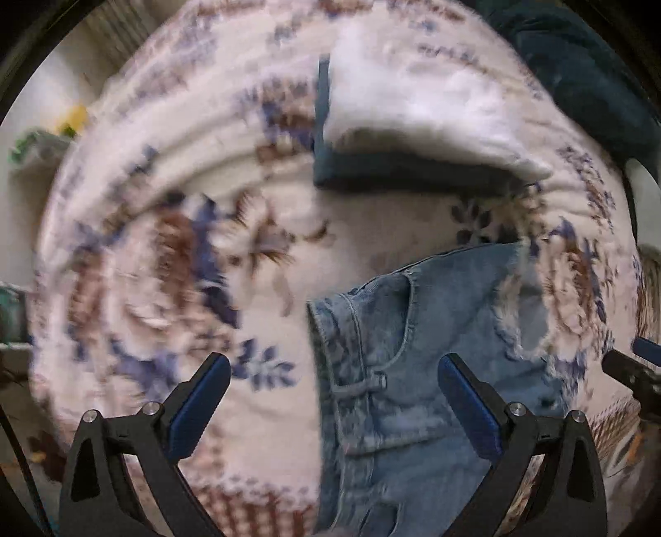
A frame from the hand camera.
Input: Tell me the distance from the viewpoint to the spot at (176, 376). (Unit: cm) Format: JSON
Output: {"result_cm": 22}
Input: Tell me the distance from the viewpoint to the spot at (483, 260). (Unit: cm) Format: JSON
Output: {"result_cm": 24}
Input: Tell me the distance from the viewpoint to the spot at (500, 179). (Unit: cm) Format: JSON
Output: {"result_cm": 21}
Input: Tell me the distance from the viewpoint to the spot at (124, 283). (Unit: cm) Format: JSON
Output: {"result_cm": 24}
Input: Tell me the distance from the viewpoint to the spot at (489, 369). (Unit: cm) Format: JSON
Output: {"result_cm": 22}
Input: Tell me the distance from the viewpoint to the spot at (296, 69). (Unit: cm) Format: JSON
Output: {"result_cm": 28}
